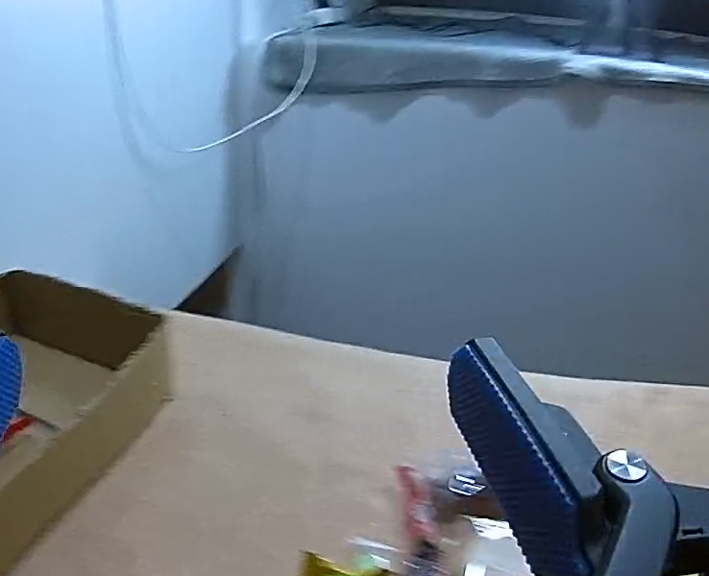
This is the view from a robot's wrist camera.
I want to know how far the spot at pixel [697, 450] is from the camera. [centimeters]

36.1 centimeters, roughly.

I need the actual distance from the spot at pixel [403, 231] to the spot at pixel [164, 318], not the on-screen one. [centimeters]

I'd say 52.8 centimeters.

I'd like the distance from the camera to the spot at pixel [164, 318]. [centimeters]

It's roughly 37.7 centimeters from the lens.

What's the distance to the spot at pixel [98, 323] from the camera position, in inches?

15.8 inches.

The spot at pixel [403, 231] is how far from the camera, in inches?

Maybe 33.8 inches.

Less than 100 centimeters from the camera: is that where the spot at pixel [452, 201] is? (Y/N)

Y

